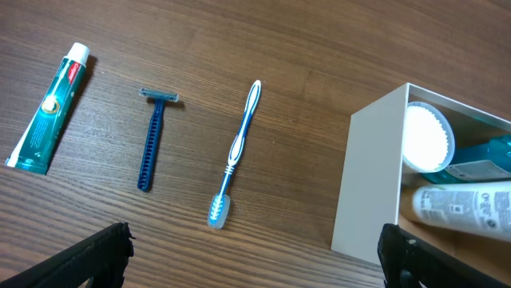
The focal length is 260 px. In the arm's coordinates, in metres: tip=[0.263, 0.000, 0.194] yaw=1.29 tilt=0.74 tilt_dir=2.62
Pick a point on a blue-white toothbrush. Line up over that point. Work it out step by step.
Blue-white toothbrush: pixel (219, 209)
Going straight down, the gripper lands at: (215, 220)
Gap right in the image ≈ 0.003 m
Gap up in the image ≈ 0.011 m
Image right, in the arm's axes = (cos(yaw), sin(yaw)) = (cos(1.29), sin(1.29)) = (0.277, 0.961)
Image up, in the arm's axes = (-sin(yaw), cos(yaw)) = (-0.961, 0.277)
Move = gap right · image right + gap up · image up = 0.003 · (0.277, 0.961) + 0.011 · (-0.961, 0.277) = (-0.010, 0.006) m
Goal = tip + move = (0.263, 0.000) + (-0.010, 0.006) = (0.253, 0.006) m
Distance to move = √((-0.010)² + 0.006²) = 0.012 m
Lined up before moving (within 0.02 m)? 0.012 < 0.02, so yes
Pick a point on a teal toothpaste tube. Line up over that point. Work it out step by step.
Teal toothpaste tube: pixel (30, 155)
Going straight down, the gripper lands at: (215, 220)
Gap right in the image ≈ -0.187 m
Gap up in the image ≈ 0.061 m
Image right, in the arm's axes = (cos(yaw), sin(yaw)) = (cos(1.29), sin(1.29)) = (0.277, 0.961)
Image up, in the arm's axes = (-sin(yaw), cos(yaw)) = (-0.961, 0.277)
Move = gap right · image right + gap up · image up = -0.187 · (0.277, 0.961) + 0.061 · (-0.961, 0.277) = (-0.110, -0.163) m
Goal = tip + move = (0.263, 0.000) + (-0.110, -0.163) = (0.153, -0.163) m
Distance to move = √((-0.110)² + (-0.163)²) = 0.197 m
Lined up before moving (within 0.02 m)? 0.197 ≥ 0.02, so no
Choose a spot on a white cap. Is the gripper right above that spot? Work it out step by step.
White cap: pixel (78, 52)
Going straight down, the gripper lands at: (215, 220)
Gap right in the image ≈ -0.159 m
Gap up in the image ≈ 0.175 m
Image right, in the arm's axes = (cos(yaw), sin(yaw)) = (cos(1.29), sin(1.29)) = (0.277, 0.961)
Image up, in the arm's axes = (-sin(yaw), cos(yaw)) = (-0.961, 0.277)
Move = gap right · image right + gap up · image up = -0.159 · (0.277, 0.961) + 0.175 · (-0.961, 0.277) = (-0.212, -0.104) m
Goal = tip + move = (0.263, 0.000) + (-0.212, -0.104) = (0.051, -0.104) m
Distance to move = √((-0.212)² + (-0.104)²) = 0.236 m
Lined up (within 0.02 m)? 0.236 ≥ 0.02, so no
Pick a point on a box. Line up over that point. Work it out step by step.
Box: pixel (368, 205)
Going straight down, the gripper lands at: (215, 220)
Gap right in the image ≈ 0.152 m
Gap up in the image ≈ 0.017 m
Image right, in the arm's axes = (cos(yaw), sin(yaw)) = (cos(1.29), sin(1.29)) = (0.277, 0.961)
Image up, in the arm's axes = (-sin(yaw), cos(yaw)) = (-0.961, 0.277)
Move = gap right · image right + gap up · image up = 0.152 · (0.277, 0.961) + 0.017 · (-0.961, 0.277) = (0.026, 0.151) m
Goal = tip + move = (0.263, 0.000) + (0.026, 0.151) = (0.289, 0.151) m
Distance to move = √(0.026² + 0.151²) = 0.153 m
Lined up before moving (within 0.02 m)? 0.153 ≥ 0.02, so no
